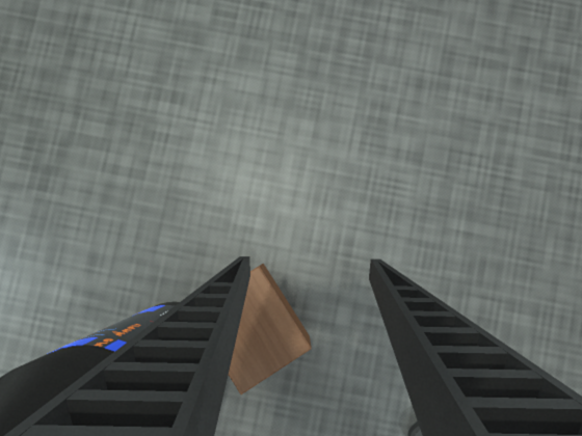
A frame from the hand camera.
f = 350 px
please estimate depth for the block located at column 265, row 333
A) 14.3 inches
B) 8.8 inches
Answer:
B) 8.8 inches
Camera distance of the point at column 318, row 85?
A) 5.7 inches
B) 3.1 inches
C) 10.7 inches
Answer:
C) 10.7 inches
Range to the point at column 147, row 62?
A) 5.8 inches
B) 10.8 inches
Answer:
B) 10.8 inches
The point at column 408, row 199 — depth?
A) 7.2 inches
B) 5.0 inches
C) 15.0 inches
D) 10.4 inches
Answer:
D) 10.4 inches
